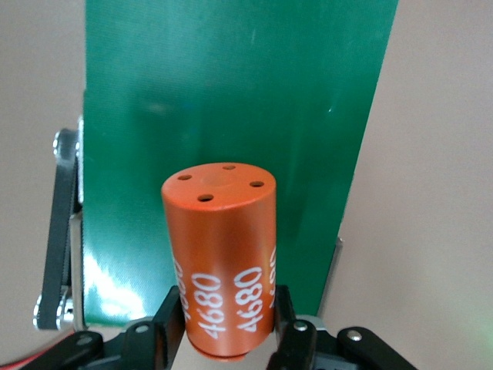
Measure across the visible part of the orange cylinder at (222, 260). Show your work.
Real size ≈ 4.0 cm
Edges: (174, 260), (275, 260)
Size in pixels = 275 − 174 = 101 px
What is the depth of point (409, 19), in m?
0.219
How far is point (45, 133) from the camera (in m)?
0.210
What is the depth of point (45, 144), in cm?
21.2
